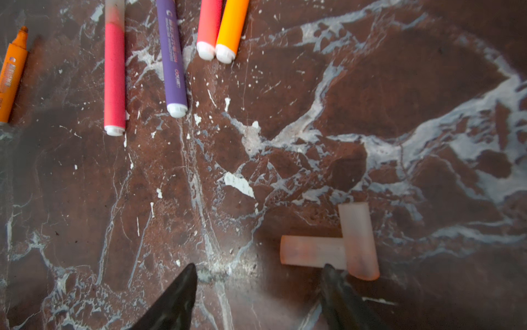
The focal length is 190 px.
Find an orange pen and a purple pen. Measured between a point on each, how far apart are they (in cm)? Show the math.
Orange pen: at (235, 11), depth ≈ 13.3 cm
Purple pen: at (167, 18), depth ≈ 15.3 cm
Offset in the image plane ≈ 5.9 cm
Depth offset = 15.3 − 13.3 = 2.0 cm
Distance = √(offset in the image plane² + depth offset²) = √(5.9² + 2.0²) = 6.2 cm
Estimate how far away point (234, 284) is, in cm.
13.1
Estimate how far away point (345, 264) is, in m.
0.109
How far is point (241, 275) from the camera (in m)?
0.130
